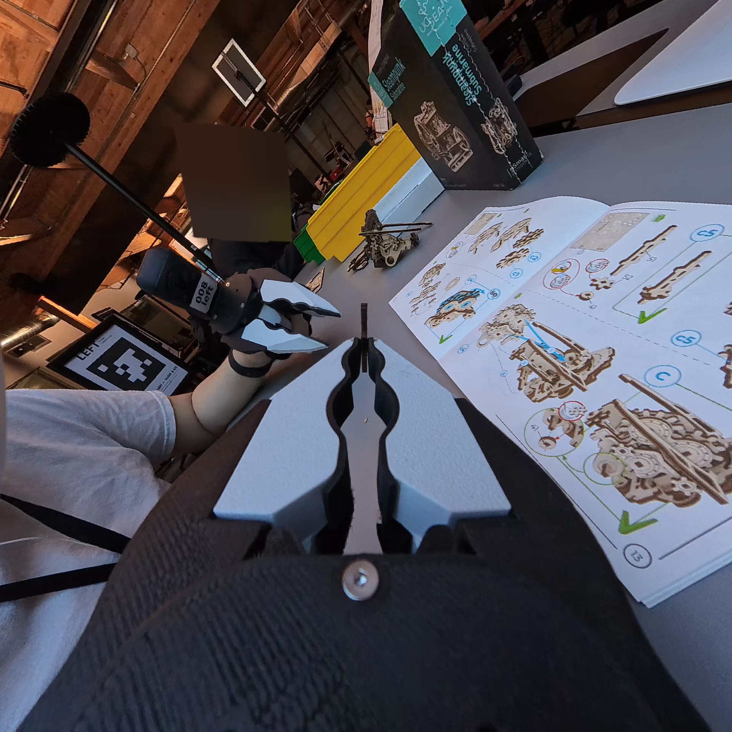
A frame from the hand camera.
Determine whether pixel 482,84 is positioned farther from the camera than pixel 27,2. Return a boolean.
False

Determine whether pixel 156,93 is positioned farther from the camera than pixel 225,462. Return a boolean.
True

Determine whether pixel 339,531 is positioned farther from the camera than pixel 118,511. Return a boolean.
False

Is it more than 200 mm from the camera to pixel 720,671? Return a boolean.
False

